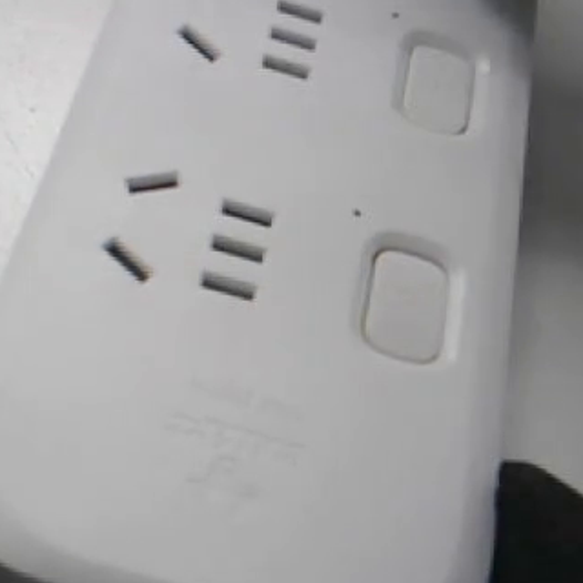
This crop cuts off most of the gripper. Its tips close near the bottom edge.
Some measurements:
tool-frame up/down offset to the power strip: up: 0.029 m
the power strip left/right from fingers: right: 0.003 m
